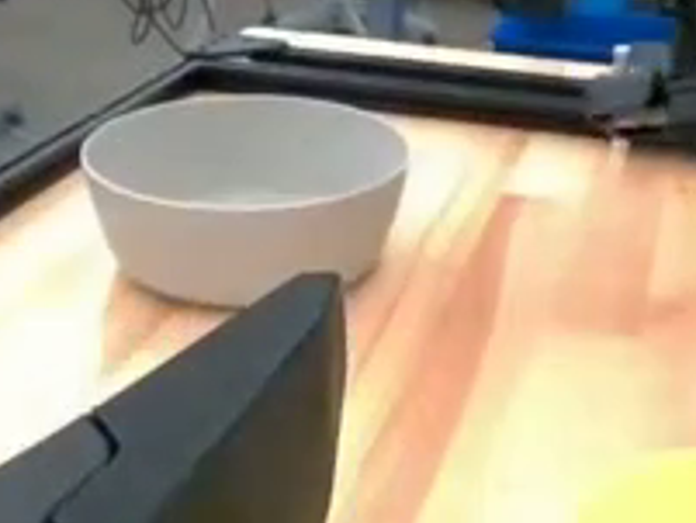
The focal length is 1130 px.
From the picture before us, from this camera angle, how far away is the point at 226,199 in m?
0.636

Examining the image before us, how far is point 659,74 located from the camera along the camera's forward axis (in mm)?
491

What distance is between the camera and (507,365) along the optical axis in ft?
1.651

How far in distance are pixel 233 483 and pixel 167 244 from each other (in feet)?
1.479

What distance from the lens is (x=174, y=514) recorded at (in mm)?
68

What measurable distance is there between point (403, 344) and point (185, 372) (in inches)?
17.08

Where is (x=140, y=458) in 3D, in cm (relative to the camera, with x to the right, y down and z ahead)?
(-1.3, 1.2, 7.3)

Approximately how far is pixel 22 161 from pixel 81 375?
9.11 inches

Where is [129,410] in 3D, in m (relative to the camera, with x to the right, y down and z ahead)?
(-0.015, 0.010, 0.080)

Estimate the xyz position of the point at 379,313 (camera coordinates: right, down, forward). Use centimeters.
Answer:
(1.6, 2.4, 54.4)

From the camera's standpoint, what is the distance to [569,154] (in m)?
0.755

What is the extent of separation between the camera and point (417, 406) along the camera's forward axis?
47.4cm

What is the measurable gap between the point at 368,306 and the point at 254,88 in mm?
370

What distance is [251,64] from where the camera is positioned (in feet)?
2.917

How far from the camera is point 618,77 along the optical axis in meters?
0.511

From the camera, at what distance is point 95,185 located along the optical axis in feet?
1.732
